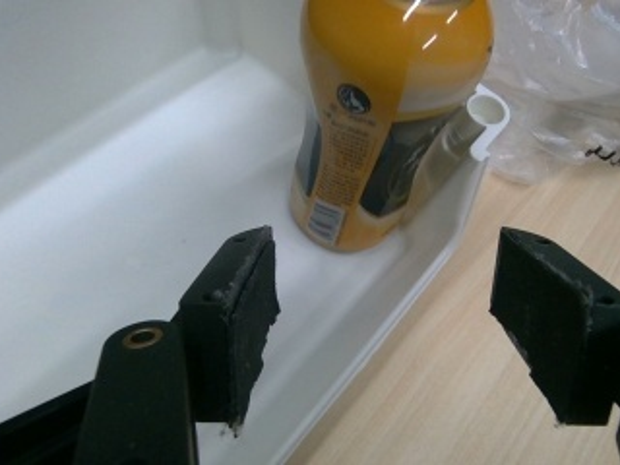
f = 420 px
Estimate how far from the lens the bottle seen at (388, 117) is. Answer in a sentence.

The bottle seen at (388, 117) is at a depth of 4.9 in.

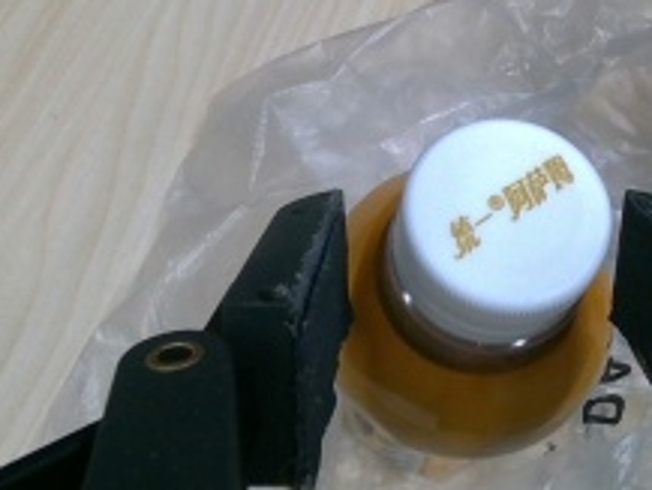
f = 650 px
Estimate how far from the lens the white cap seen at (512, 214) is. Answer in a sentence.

The white cap seen at (512, 214) is at a depth of 3.0 in.

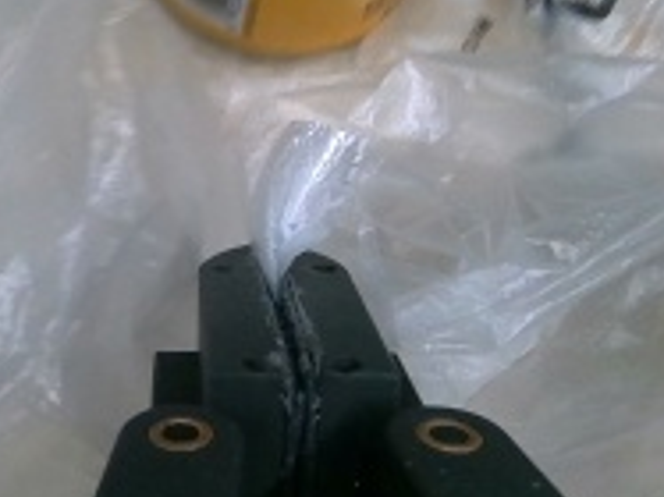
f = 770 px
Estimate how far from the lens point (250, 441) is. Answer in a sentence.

Point (250, 441) is at a depth of 3.1 in.

